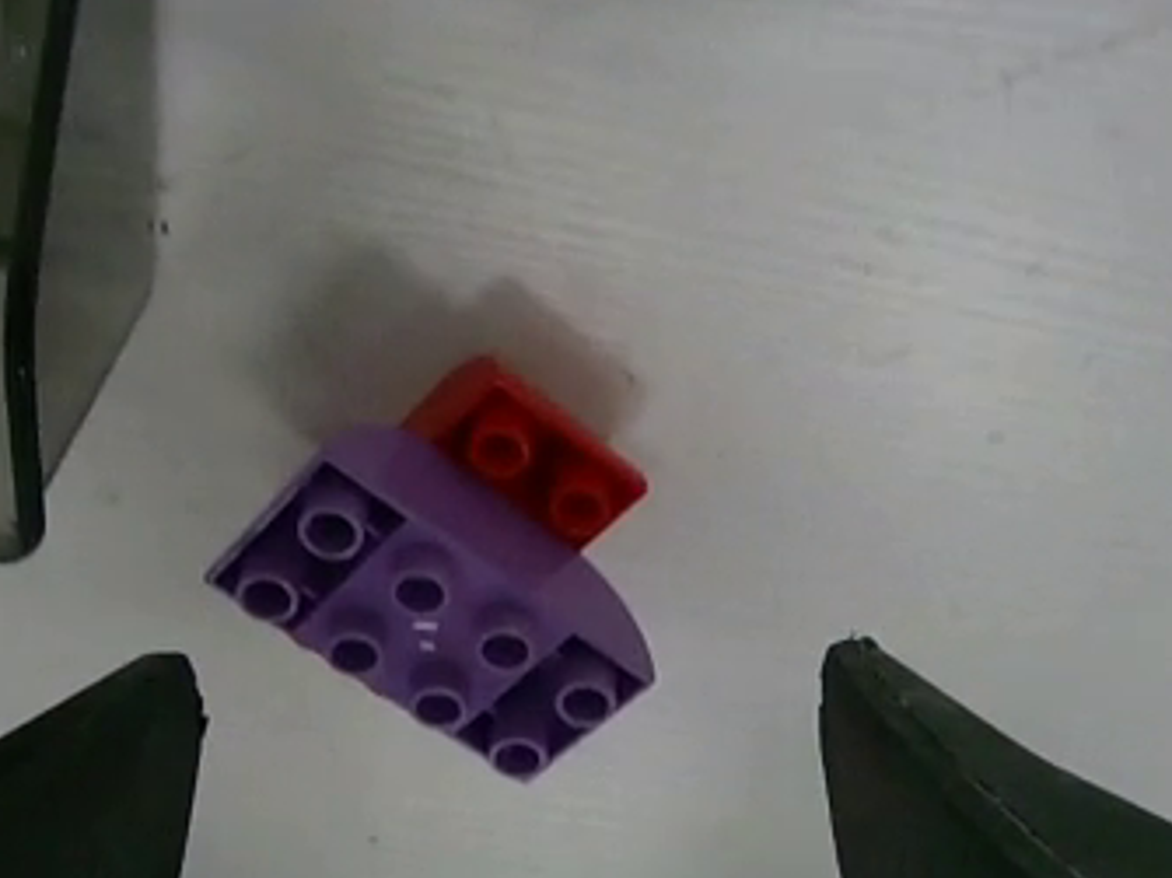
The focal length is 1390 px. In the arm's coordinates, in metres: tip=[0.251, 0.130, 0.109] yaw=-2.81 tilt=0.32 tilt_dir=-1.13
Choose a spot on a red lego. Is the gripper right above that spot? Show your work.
Red lego: at (484, 414)
Where the gripper would land: (542, 332)
Error right in the image ≈ -0.009 m
Error up in the image ≈ -0.007 m
Image right, in the arm's axes = (cos(yaw), sin(yaw)) = (cos(-2.81), sin(-2.81)) = (-0.946, -0.326)
Image up, in the arm's axes = (-sin(yaw), cos(yaw)) = (0.326, -0.946)
Move = error right × image right + error up × image up = -0.009 × (-0.946, -0.326) + (-0.007) × (0.326, -0.946) = (0.006, 0.010) m
New position = tip + move = (0.251, 0.130) + (0.006, 0.010) = (0.257, 0.140) m
Distance to move = √(0.006² + 0.010²) = 0.012 m
Lined up (within 0.02 m)? 0.012 < 0.02, so yes
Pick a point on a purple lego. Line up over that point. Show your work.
Purple lego: at (390, 557)
Where the gripper would land: (542, 332)
Error right in the image ≈ -0.021 m
Error up in the image ≈ -0.017 m
Image right, in the arm's axes = (cos(yaw), sin(yaw)) = (cos(-2.81), sin(-2.81)) = (-0.946, -0.326)
Image up, in the arm's axes = (-sin(yaw), cos(yaw)) = (0.326, -0.946)
Move = error right × image right + error up × image up = -0.021 × (-0.946, -0.326) + (-0.017) × (0.326, -0.946) = (0.014, 0.023) m
New position = tip + move = (0.251, 0.130) + (0.014, 0.023) = (0.265, 0.153) m
Distance to move = √(0.014² + 0.023²) = 0.027 m
Lined up before the move (within 0.02 m)? 0.027 ≥ 0.02, so no
